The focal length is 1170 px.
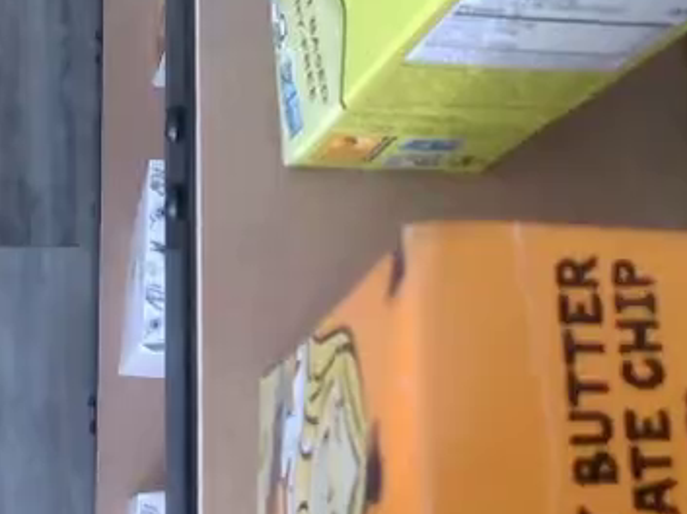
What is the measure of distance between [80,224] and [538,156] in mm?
737

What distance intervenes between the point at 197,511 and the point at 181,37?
0.401ft

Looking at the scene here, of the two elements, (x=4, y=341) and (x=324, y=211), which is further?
(x=4, y=341)

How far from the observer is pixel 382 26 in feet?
0.674

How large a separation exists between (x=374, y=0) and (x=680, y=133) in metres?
0.119

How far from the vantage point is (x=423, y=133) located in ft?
0.815

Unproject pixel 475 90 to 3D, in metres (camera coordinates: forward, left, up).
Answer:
(0.223, -0.025, 0.032)

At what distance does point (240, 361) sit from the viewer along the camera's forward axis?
0.855 feet

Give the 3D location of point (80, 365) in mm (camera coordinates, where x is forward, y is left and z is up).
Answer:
(948, 214, -88)

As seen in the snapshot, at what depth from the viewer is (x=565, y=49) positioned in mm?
205

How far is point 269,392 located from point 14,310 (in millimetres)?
751

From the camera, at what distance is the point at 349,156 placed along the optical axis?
0.862 ft

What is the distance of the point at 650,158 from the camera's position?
294 mm

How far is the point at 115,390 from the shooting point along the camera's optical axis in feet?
2.887

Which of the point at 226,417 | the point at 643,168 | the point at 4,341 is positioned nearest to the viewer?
the point at 226,417

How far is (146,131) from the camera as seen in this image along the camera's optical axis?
0.926m

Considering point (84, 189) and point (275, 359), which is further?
point (84, 189)

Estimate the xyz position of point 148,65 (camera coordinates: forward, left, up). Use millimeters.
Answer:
(939, 158, 155)

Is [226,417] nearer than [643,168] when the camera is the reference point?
Yes

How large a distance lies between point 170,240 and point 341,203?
0.057 metres

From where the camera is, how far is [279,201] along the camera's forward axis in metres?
0.270

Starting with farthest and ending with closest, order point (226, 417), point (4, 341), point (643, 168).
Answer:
point (4, 341), point (643, 168), point (226, 417)

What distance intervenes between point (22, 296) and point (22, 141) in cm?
13.4
